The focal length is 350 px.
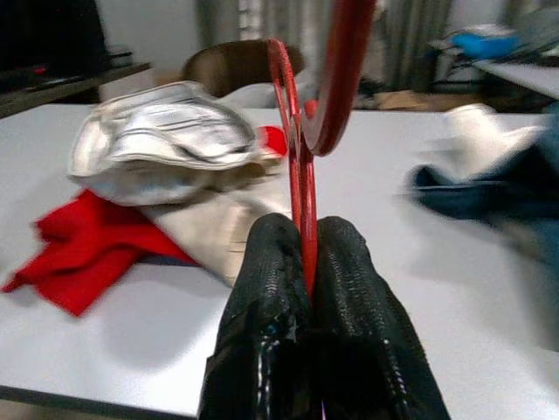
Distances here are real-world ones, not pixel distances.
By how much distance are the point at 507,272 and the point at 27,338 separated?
1.253ft

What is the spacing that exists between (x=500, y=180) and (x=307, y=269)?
336 millimetres

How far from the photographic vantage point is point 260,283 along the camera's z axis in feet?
0.207

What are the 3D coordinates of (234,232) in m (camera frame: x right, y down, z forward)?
(-0.037, 0.021, 0.297)

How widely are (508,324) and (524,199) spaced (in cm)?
13.6

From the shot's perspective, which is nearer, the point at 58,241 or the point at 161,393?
the point at 161,393

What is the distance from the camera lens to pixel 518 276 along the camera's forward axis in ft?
0.979

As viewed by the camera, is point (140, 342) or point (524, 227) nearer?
point (140, 342)

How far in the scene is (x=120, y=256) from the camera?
0.297 metres

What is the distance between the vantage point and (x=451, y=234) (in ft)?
1.154

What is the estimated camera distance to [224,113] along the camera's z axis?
1.433 feet

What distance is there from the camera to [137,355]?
23.9cm

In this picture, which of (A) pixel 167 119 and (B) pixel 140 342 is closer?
(B) pixel 140 342

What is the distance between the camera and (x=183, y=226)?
30.5 cm

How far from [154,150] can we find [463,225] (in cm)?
30.9

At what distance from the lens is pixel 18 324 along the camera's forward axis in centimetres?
26.3

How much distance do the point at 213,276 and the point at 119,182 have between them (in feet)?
0.354

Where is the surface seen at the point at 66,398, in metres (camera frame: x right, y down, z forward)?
(-0.129, 0.117, 0.215)

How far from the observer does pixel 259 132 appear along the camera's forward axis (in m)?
0.397

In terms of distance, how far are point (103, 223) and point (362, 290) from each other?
30.5 cm

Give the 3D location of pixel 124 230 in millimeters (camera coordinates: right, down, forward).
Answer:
(-133, 20, 304)

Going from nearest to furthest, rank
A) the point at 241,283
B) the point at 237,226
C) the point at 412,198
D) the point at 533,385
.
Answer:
the point at 241,283
the point at 533,385
the point at 237,226
the point at 412,198

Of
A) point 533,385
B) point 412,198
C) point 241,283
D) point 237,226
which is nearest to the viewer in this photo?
point 241,283
